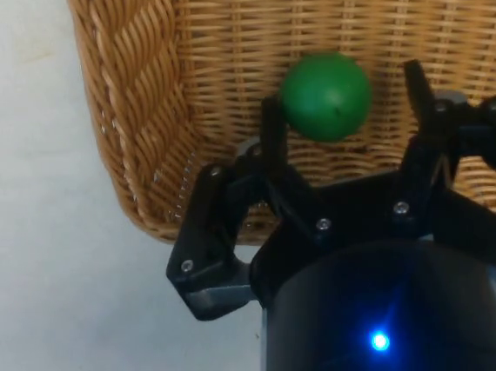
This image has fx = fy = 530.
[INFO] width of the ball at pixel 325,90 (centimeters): 4.0
